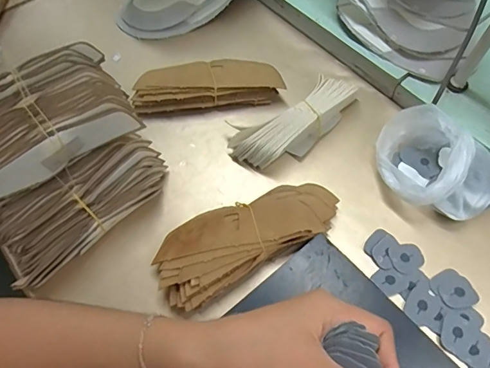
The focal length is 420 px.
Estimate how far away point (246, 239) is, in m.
0.467
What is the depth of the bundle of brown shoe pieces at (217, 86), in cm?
59.1
